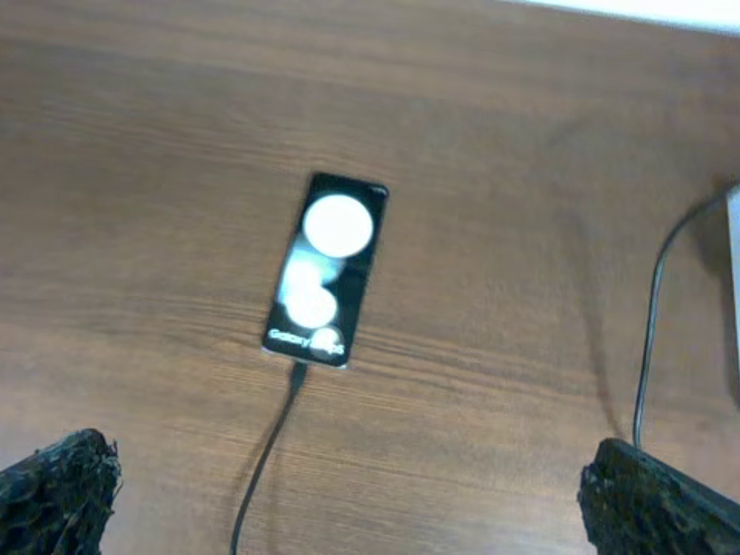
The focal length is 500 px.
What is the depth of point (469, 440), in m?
0.38
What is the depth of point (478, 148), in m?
0.47
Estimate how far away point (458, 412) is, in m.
0.39
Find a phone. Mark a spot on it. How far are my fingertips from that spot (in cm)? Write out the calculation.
Where the fingertips would meet: pixel (353, 459), depth ≈ 9.5 cm
Phone: pixel (309, 332), depth ≈ 40.2 cm
Ahead = object depth - fingertip depth = 40.2 - 9.5 = 30.7 cm
Right of the fingertips ≈ -3.6 cm
Down from the fingertips ≈ 1.0 cm
Straight-line distance = √(ahead² + right² + down²) = √(30.7² + (-3.6)² + 1.0²) = 30.9 cm
